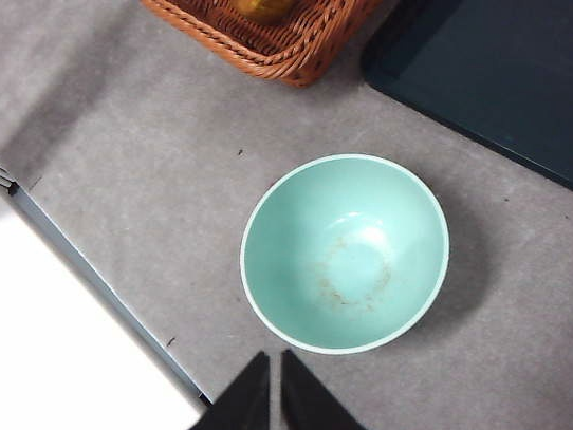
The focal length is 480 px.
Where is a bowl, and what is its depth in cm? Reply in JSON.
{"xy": [345, 245], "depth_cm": 32.9}
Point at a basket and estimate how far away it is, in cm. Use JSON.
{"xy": [293, 52], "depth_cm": 31.8}
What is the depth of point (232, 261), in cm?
35.8
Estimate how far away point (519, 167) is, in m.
0.305
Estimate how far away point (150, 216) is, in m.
0.396
